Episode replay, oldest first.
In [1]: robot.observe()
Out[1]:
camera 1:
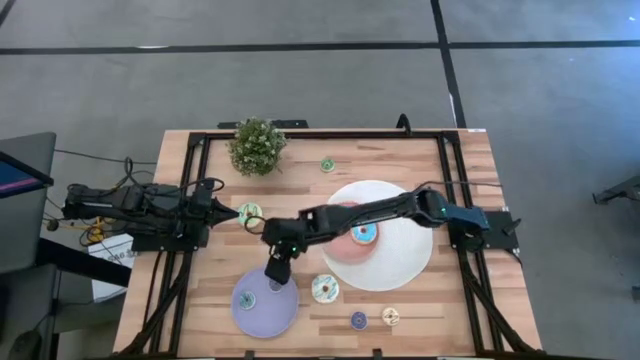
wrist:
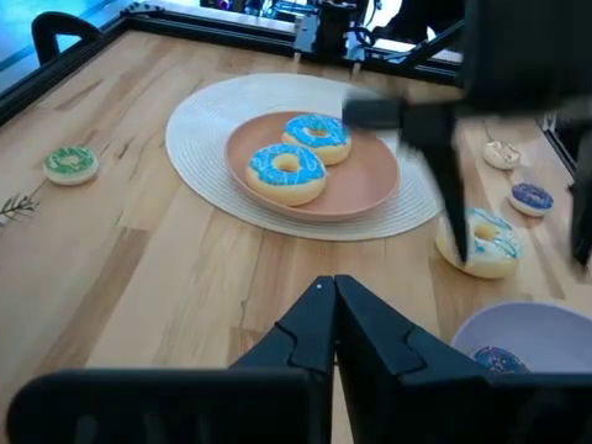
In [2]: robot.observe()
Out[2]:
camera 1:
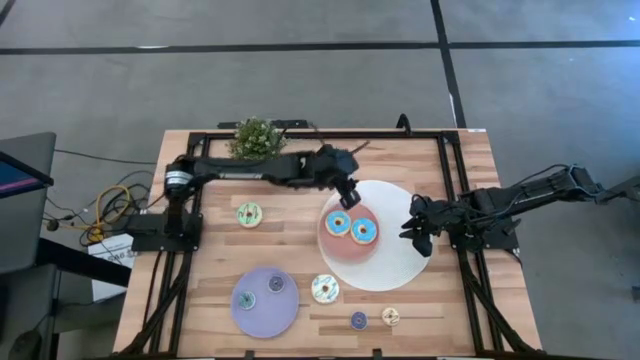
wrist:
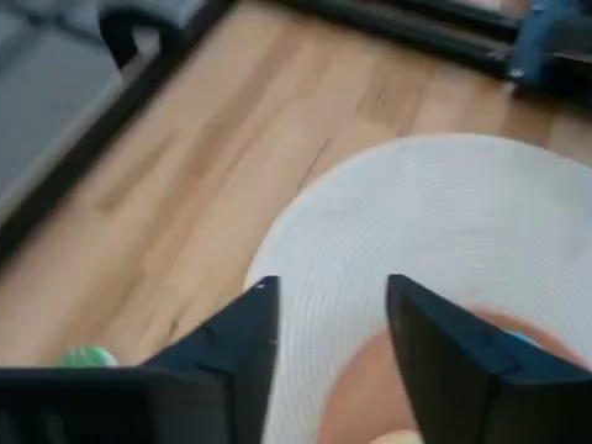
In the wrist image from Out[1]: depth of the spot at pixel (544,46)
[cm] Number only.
14.2
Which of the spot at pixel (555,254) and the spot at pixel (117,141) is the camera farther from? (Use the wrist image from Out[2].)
spot at pixel (117,141)
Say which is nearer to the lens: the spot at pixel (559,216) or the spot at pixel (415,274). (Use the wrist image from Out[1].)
spot at pixel (415,274)
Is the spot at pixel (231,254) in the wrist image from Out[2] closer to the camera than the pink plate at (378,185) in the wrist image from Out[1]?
Yes
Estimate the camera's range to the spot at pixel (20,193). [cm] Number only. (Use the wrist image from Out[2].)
33.1
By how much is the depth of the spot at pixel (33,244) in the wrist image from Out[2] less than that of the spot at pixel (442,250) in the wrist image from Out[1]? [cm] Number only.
6.8
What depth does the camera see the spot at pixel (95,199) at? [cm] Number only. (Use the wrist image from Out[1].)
39.3
